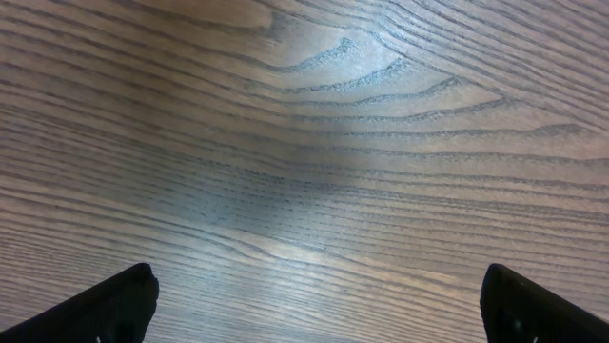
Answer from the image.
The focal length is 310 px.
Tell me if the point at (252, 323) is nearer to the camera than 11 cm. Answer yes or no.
No.
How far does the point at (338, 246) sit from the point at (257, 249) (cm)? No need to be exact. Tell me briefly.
Close to 5 cm.
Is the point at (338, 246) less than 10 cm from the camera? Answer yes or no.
No.
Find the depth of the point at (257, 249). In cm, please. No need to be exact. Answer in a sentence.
It's roughly 19 cm from the lens.
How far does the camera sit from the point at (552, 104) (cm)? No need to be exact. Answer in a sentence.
That's 17 cm.
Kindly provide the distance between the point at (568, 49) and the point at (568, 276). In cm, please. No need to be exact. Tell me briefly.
Best guess: 16 cm.
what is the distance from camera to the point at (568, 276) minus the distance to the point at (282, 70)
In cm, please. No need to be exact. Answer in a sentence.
The point at (568, 276) is 7 cm farther back.
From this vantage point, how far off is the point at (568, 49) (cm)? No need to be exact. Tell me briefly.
About 16 cm from the camera.
